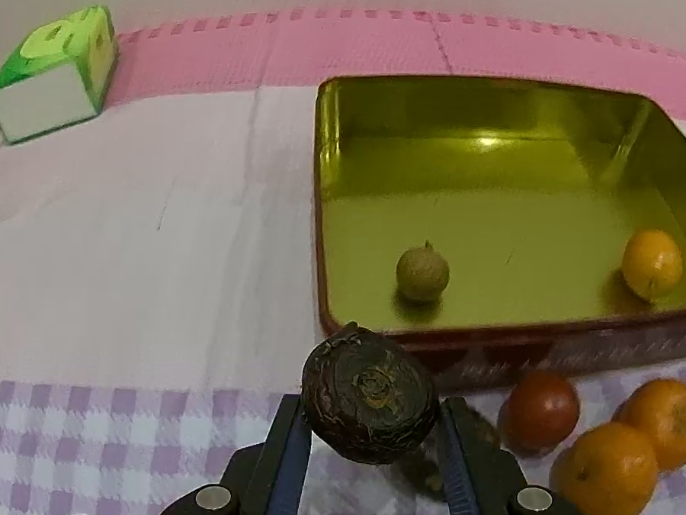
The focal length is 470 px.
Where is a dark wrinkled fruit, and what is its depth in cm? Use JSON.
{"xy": [367, 398], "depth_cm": 11.0}
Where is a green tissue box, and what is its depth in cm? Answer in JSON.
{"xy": [53, 82], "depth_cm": 28.6}
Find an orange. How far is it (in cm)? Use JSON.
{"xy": [607, 471], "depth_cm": 14.6}
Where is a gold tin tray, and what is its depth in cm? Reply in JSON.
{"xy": [527, 181], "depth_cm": 28.2}
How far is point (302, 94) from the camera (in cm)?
33.5
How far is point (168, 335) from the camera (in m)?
0.213
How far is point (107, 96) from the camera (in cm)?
34.8
